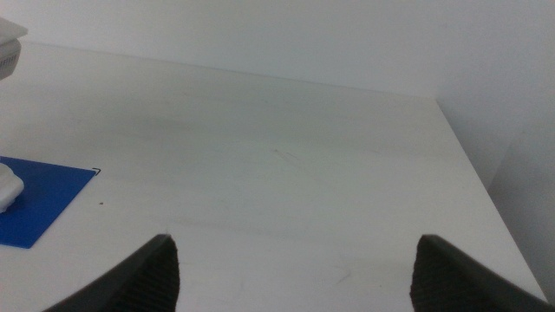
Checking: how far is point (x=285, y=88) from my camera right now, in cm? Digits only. 61.1
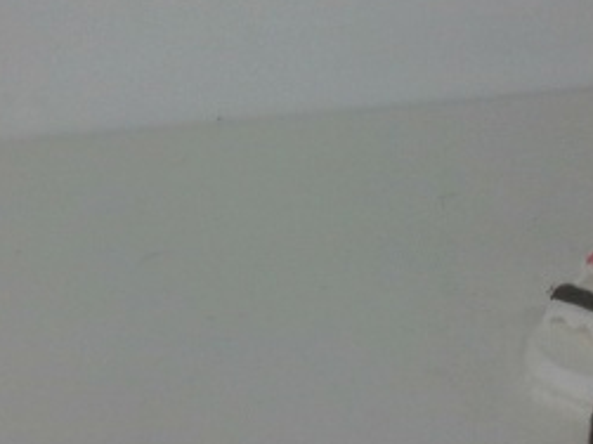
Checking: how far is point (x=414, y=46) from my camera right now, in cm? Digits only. 62.6
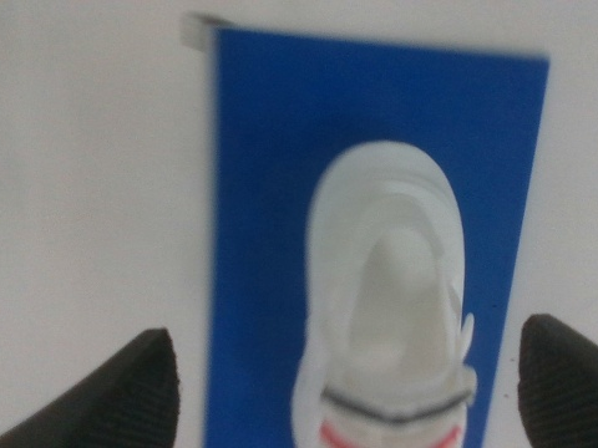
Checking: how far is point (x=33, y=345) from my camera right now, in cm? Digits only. 19.9
